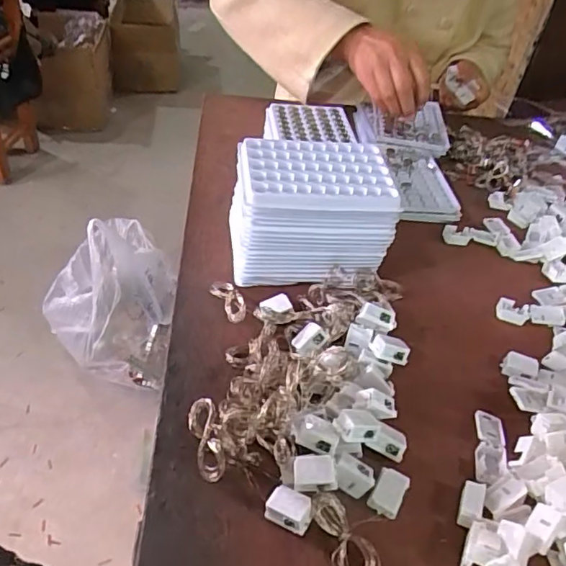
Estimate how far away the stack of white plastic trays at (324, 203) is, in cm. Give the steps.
Edges: (229, 211), (400, 211)
True size ≈ 15.3 cm
Apparent size = 400 - 229 = 171 px
Focal length ≈ 530 px
Depth = focal length * true size / apparent size = 530 * 15.3 / 171 = 47.4 cm
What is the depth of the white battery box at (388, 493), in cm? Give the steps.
Edges: (398, 471), (378, 514)
True size ≈ 3.0 cm
Apparent size = sqrt((398 - 378)^2 + (514 - 471)^2) = 47 px
Depth = focal length * true size / apparent size = 530 * 3.0 / 47 = 33.8 cm
